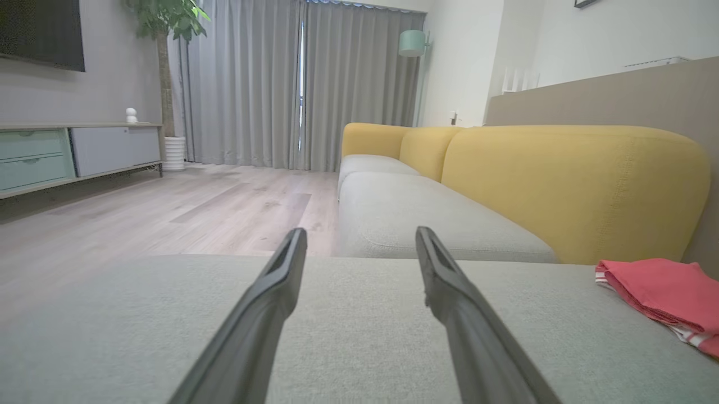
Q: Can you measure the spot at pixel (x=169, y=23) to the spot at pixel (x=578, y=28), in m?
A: Around 3.20 meters
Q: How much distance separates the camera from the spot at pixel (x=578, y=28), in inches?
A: Around 54 inches
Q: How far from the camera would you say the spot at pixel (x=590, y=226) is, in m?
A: Around 0.68 meters
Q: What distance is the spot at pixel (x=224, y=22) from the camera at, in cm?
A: Around 316 centimeters
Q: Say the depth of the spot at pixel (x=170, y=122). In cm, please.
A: Around 285 centimeters
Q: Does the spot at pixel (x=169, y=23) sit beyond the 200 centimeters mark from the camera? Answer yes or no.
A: Yes
